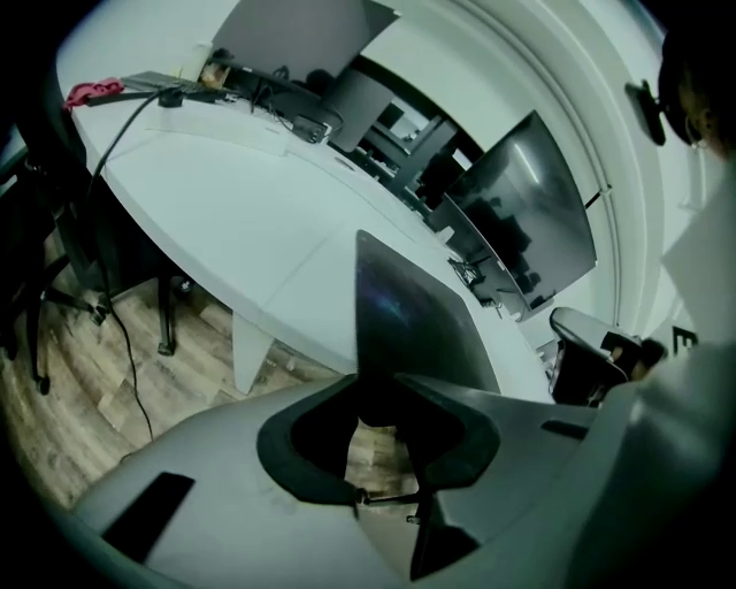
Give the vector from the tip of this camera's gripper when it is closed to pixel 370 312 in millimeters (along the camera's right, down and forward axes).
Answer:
(-8, -38, 25)

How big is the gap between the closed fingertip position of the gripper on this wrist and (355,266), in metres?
0.095

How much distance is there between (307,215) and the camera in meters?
0.160

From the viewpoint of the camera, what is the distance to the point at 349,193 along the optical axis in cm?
27.7

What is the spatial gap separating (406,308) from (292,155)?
1.016ft

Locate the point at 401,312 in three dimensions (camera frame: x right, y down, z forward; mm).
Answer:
(29, 18, 162)

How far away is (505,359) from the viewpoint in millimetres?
320

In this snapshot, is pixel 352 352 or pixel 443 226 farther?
pixel 443 226

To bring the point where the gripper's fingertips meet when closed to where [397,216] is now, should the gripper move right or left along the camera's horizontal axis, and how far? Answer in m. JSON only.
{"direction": "right", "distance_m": 0.053}

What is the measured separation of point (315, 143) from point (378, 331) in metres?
0.526

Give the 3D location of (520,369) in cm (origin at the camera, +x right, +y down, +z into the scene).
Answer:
(42.2, 21.8, 37.8)

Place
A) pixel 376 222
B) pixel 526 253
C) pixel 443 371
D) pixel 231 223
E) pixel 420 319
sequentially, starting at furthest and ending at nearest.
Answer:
1. pixel 526 253
2. pixel 376 222
3. pixel 420 319
4. pixel 443 371
5. pixel 231 223

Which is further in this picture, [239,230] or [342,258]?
[342,258]

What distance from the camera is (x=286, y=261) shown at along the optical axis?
0.112 metres

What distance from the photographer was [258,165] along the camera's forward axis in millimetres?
159

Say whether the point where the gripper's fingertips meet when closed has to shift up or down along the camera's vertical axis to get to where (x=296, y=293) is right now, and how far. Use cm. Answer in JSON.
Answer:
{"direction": "up", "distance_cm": 5.3}

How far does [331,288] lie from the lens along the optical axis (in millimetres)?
125

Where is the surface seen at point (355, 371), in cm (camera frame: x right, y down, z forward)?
(-1.0, 5.0, 10.6)

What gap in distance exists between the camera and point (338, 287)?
13.1cm

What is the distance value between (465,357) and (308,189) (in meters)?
0.289

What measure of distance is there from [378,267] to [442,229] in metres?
0.495

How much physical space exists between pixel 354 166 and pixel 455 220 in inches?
14.77

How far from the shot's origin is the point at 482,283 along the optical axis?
1.272 ft

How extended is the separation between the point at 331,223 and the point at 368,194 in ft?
0.724

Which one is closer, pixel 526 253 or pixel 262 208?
pixel 262 208

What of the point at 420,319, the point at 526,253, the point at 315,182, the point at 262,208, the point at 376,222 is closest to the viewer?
the point at 262,208

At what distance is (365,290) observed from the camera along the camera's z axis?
0.147 m
